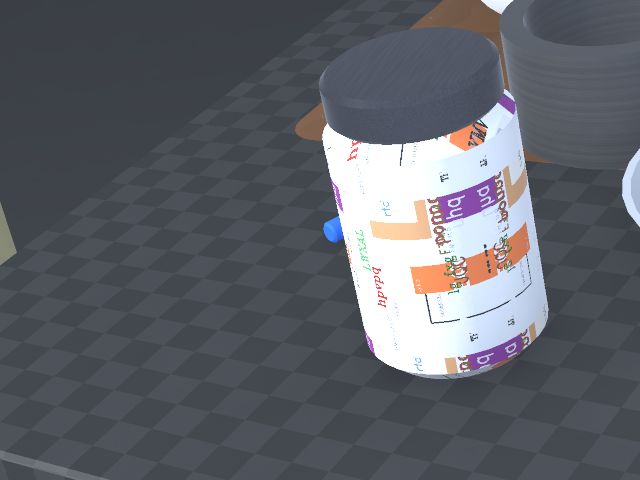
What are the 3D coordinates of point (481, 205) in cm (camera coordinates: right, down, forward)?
(4.9, -1.1, 51.3)

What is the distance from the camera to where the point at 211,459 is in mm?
535

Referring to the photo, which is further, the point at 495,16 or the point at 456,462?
the point at 495,16

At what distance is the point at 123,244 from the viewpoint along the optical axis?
2.224ft

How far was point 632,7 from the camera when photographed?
70.4 centimetres

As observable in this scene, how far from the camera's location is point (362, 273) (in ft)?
1.76

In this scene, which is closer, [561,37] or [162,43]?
[561,37]

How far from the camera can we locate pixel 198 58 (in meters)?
2.51

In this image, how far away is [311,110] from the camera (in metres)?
0.76

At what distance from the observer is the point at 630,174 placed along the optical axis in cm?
59.5

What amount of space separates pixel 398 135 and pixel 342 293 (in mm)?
120

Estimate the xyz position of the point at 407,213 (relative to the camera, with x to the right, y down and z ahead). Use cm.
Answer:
(2.7, -0.8, 51.2)

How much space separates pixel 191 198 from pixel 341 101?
0.674 ft

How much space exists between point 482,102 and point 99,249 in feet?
0.74

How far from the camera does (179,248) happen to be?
665mm

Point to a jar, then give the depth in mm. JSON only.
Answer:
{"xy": [434, 201], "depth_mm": 509}

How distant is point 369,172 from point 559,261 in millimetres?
117
